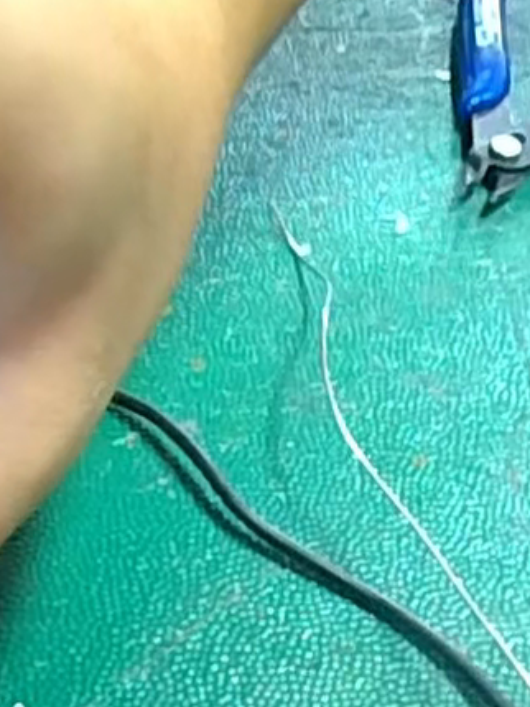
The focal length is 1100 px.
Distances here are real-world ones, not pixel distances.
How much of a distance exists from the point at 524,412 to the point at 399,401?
26mm

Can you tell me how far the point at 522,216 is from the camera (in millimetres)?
270

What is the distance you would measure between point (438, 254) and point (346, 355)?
0.138 ft

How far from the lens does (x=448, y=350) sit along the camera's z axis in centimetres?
23.7

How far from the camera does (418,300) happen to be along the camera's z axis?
0.813 ft

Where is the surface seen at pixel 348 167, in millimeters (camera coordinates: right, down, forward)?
(20, -45, 278)

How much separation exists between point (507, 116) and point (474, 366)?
0.087 meters

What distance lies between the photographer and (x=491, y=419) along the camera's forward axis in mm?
223

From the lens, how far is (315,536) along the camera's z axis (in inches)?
7.85

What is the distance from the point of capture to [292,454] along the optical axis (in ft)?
0.699

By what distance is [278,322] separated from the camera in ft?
0.784

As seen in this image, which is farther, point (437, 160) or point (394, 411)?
point (437, 160)

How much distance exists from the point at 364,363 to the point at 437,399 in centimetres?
1.7

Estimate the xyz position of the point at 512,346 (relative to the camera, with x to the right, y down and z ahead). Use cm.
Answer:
(5.3, -0.1, 23.9)

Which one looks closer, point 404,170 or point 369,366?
point 369,366

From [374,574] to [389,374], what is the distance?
50 millimetres

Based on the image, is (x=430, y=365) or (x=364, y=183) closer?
(x=430, y=365)

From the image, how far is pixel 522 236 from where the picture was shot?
26.5 centimetres

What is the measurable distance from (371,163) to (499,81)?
4.6cm

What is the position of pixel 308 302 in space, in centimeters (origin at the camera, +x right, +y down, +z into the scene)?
(1.0, -1.1, 24.5)

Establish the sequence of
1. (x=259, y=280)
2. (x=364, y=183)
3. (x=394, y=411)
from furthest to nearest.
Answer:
(x=364, y=183) → (x=259, y=280) → (x=394, y=411)

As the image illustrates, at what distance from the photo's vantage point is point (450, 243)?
0.263 metres

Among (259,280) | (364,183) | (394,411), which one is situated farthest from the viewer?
(364,183)
